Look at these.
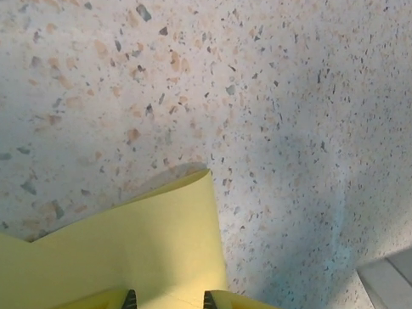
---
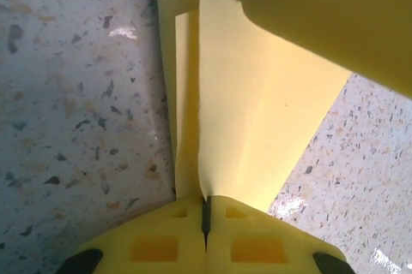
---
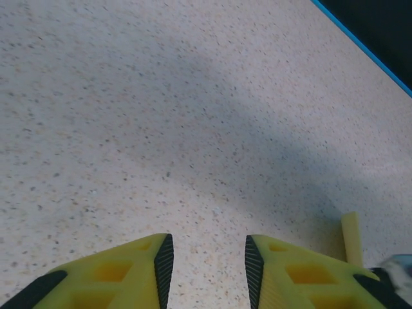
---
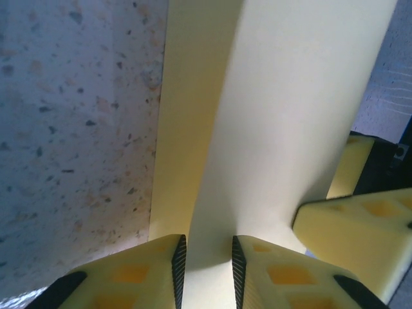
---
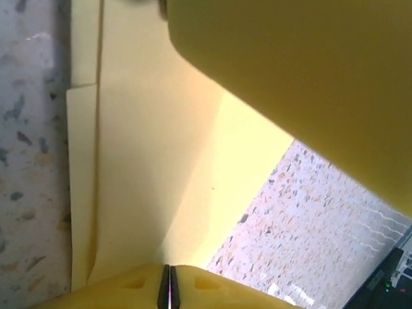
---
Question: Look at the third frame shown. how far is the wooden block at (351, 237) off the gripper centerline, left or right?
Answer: 18.4 cm to the right

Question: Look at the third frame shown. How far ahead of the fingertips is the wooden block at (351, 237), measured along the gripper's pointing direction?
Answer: around 17.4 cm

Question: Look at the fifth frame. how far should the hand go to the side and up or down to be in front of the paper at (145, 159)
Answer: 0.5 cm to the left, 3.7 cm up

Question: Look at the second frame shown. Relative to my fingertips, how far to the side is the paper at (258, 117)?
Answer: 1.5 cm to the right

